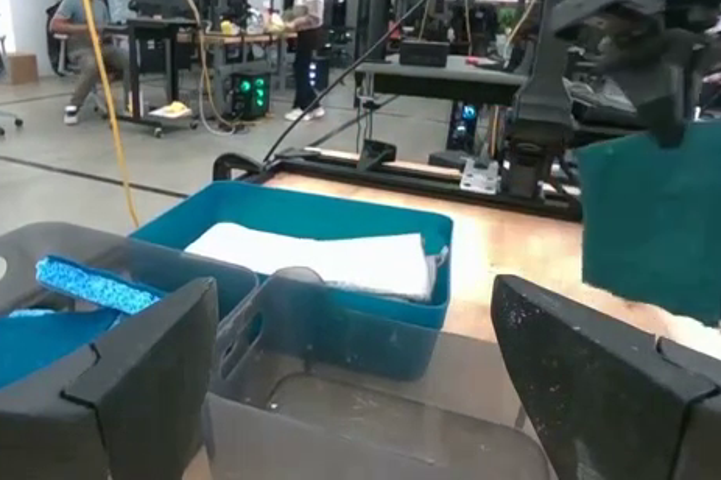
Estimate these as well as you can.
In the camera's view, which way, left or right, should the blue sponge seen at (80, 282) be pushed to move it away from the gripper?
Left.

To tow the teal cloth seen at (679, 245) further from the centre of the photo, which side of it should the rope be tied to, left or right?
Right.

